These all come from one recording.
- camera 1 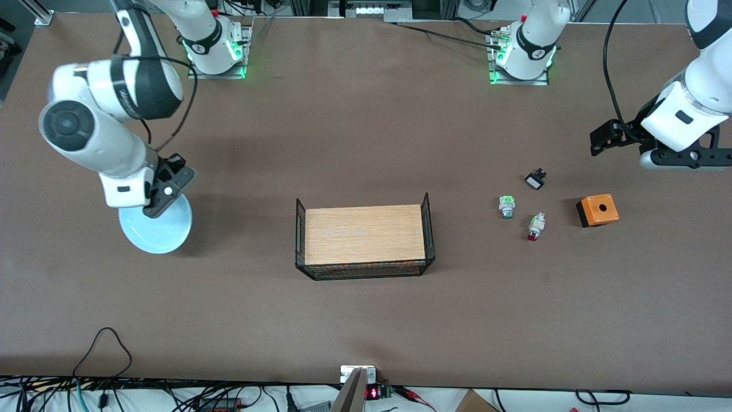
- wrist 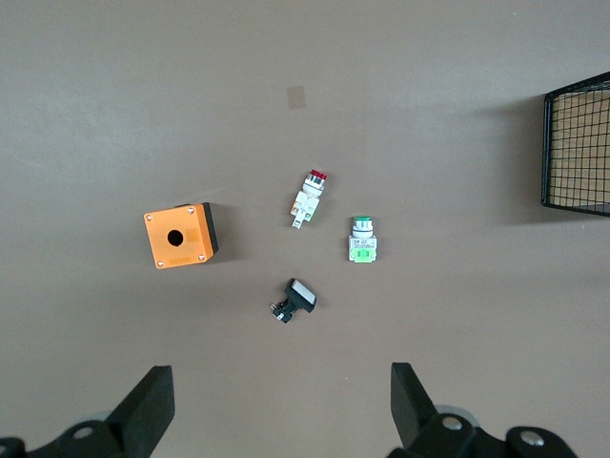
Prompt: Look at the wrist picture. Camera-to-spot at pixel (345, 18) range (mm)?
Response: 494 millimetres

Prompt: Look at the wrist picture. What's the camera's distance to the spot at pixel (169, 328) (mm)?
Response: 579 millimetres

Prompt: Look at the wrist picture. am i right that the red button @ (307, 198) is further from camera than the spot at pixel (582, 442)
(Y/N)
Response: N

